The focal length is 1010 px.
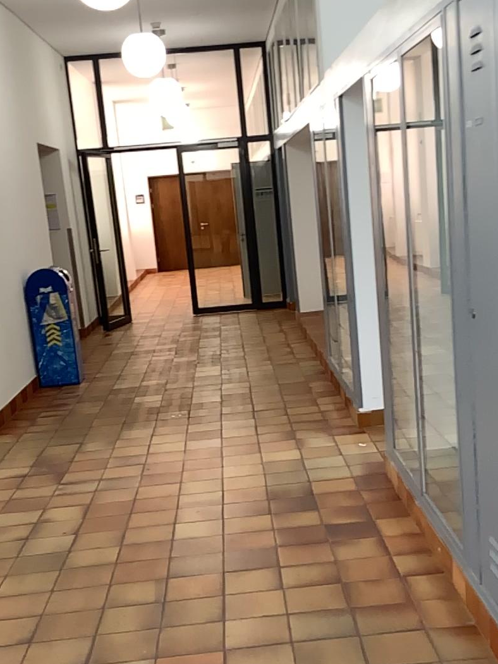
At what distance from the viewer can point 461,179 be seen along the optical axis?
11.1ft

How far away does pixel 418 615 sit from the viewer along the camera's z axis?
374cm

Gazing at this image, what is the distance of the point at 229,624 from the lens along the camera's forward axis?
379cm

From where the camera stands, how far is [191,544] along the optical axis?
470 centimetres

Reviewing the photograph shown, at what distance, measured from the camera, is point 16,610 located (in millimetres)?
4100

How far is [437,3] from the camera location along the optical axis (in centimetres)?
344

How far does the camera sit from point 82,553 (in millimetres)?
4700

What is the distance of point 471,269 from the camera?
10.9ft

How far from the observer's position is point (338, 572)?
4228mm
